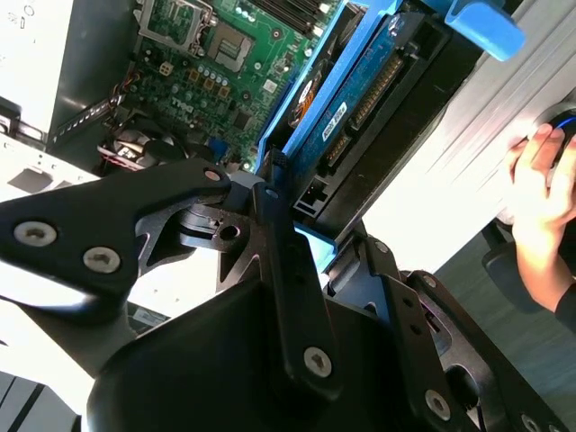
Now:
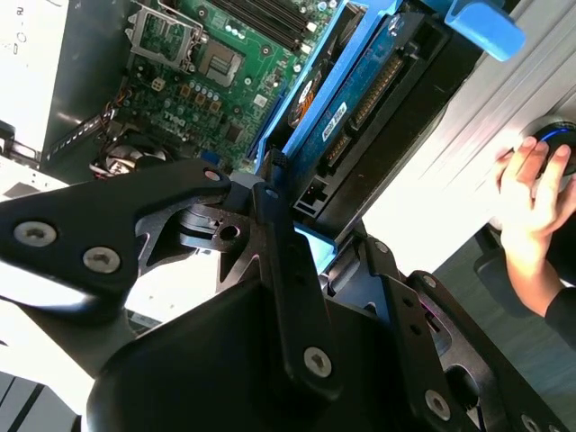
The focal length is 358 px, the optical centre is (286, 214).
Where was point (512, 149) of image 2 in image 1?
[526, 138]
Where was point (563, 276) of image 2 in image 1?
[574, 270]
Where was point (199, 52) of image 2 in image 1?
[208, 35]
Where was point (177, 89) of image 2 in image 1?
[185, 74]
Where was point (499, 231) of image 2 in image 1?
[507, 225]
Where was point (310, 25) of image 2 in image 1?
[322, 6]
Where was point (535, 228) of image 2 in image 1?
[550, 217]
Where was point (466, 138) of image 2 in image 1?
[479, 126]
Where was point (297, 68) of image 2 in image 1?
[308, 53]
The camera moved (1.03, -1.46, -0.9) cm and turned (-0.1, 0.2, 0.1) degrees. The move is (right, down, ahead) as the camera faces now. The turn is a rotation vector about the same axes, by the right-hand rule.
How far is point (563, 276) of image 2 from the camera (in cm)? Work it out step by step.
In image 1: (574, 270)
Lens distortion: small
Without the rotation = (574, 270) rotated by (0.1, -0.2, -0.1) degrees = (572, 269)
Shift in x = 572 − 563 = 9 px, too small to triangulate
Depth ≈ 76.5 cm
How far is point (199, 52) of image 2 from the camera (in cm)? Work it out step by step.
In image 1: (208, 35)
Lens distortion: small
Without the rotation = (208, 35) rotated by (0.1, -0.2, -0.1) degrees = (206, 34)
Shift in y = 34 − 52 = -18 px
Pixels from centre = 34 − 214 = -180 px
Depth = (focal length × move down − pixels from centre × move ahead) / shift = (358 × (-1.46) − (-180) × (-0.9)) / (-18) = (-522.68 − 162) / (-18) = -684.68 / (-18) = 38.0 cm
